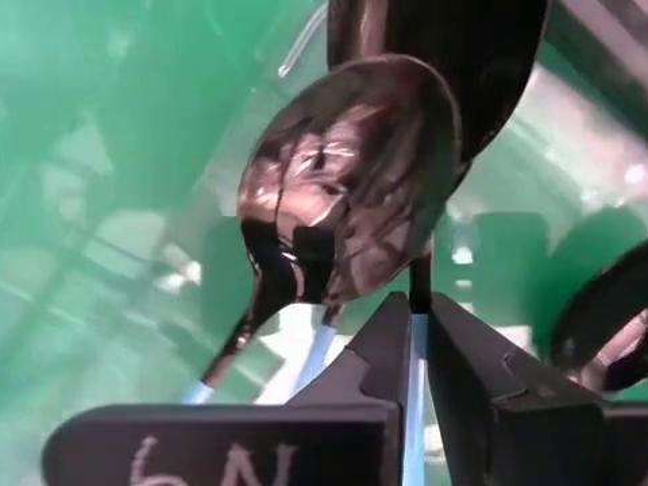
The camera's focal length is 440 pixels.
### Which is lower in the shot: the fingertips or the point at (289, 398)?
the point at (289, 398)

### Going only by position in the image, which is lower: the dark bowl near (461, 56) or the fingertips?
the fingertips

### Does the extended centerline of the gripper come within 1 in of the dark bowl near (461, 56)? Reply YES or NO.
NO

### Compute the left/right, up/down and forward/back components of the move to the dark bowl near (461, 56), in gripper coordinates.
right by 0.3 in, then up by 2.4 in, then forward by 0.4 in

